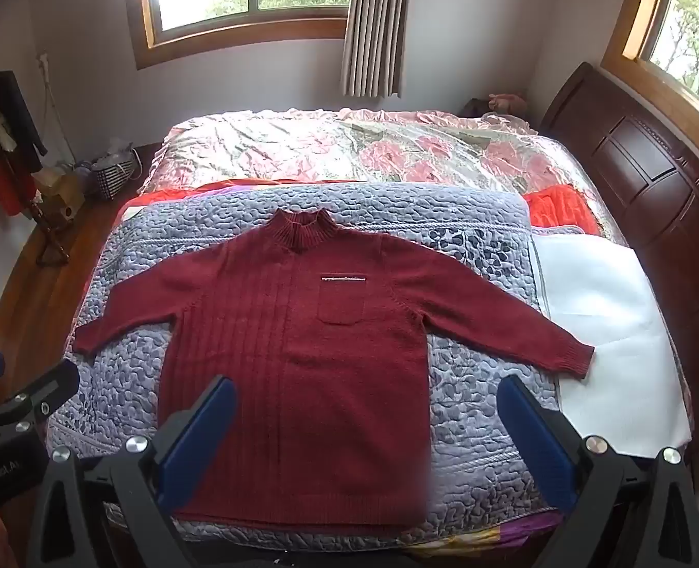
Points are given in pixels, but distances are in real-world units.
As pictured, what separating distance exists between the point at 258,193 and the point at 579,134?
5.034ft

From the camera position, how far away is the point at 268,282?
2.051ft

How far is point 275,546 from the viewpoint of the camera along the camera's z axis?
38.8 centimetres

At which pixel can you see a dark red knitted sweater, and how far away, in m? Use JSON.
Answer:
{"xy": [304, 346], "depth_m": 0.547}

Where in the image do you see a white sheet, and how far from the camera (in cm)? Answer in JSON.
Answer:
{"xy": [608, 335], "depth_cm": 53.8}

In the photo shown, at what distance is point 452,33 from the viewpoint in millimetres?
1390

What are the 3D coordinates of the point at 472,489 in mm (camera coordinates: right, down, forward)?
(201, 343, 417)

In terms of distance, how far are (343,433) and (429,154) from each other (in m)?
1.153

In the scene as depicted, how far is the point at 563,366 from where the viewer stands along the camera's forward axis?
1.755 feet

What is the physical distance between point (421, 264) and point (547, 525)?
0.612 m

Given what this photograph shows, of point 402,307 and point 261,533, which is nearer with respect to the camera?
point 261,533

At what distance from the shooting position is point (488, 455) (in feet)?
1.460

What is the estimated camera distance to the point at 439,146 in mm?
1265

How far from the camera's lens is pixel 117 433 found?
0.424 metres

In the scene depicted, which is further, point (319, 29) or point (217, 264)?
point (319, 29)

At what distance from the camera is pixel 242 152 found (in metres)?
1.231

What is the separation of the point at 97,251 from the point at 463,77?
8.561 feet

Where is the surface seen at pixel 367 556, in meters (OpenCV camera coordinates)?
(0.022, 0.478, 0.401)

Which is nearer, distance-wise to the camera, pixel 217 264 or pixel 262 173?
pixel 217 264
